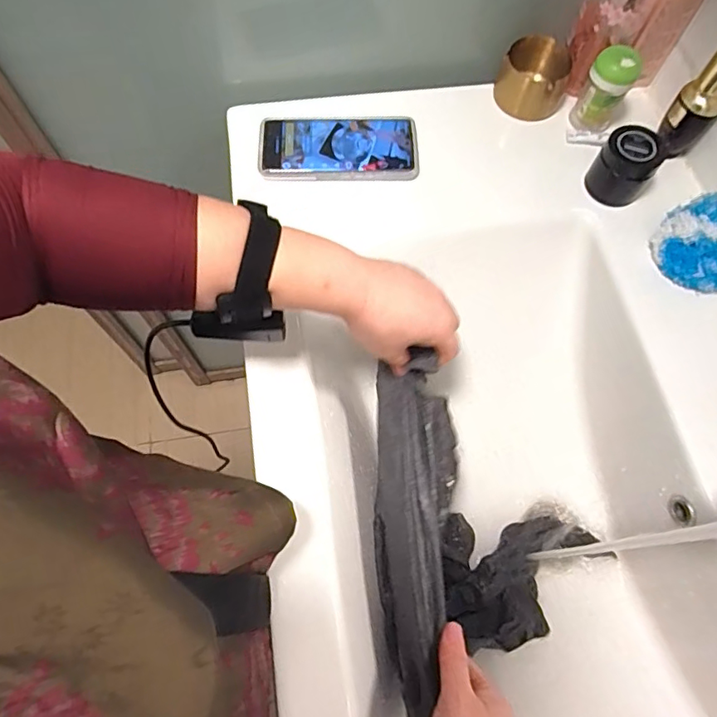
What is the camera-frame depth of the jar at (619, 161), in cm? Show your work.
Edges: (649, 128), (600, 203)
True size parallel to the image plane: about 9.5 cm
Apparent size = sqrt((649 - 600)^2 + (203 - 128)^2) = 90 px
Focal length: about 510 px
Distance = focal length * true size / apparent size = 510 * 9.5 / 90 = 53.8 cm
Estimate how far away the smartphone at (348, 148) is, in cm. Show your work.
Edges: (259, 148), (417, 148)
True size parallel to the image plane: about 16.9 cm
Apparent size = 417 - 259 = 158 px
Distance = focal length * true size / apparent size = 510 * 16.9 / 158 = 54.6 cm
